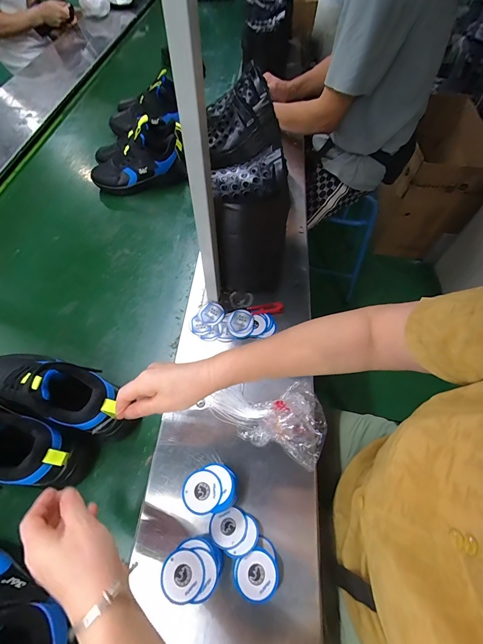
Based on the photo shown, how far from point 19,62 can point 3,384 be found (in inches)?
70.03

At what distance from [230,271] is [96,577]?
0.459 meters

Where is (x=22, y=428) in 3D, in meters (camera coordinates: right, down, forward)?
(-0.294, 0.142, 0.399)

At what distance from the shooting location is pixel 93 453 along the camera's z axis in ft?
1.477

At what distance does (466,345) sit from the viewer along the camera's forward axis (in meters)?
0.248

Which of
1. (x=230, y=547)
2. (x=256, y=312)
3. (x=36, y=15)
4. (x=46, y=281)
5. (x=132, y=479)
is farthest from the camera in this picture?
(x=36, y=15)

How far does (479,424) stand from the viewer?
230 millimetres

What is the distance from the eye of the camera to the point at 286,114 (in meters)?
0.892

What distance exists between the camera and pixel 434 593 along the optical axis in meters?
0.217

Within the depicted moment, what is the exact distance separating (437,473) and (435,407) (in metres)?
0.062

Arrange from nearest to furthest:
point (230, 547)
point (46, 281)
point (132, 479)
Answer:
point (230, 547)
point (132, 479)
point (46, 281)

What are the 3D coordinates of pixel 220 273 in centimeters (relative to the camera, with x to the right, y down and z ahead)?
(-3.9, -9.1, 56.5)

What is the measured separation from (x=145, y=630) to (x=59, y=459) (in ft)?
0.724

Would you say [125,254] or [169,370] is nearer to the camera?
[169,370]

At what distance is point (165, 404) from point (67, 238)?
55.6cm

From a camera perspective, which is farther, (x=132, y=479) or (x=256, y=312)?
(x=256, y=312)

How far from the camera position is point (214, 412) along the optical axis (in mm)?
467

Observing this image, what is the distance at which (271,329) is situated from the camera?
0.548 metres

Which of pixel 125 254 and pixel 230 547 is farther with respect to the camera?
pixel 125 254

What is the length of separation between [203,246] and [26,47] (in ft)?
5.827

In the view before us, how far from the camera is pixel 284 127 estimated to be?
0.940 metres

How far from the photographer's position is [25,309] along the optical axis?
0.607 meters

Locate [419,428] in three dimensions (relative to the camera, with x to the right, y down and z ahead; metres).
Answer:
(0.166, 0.100, 0.278)
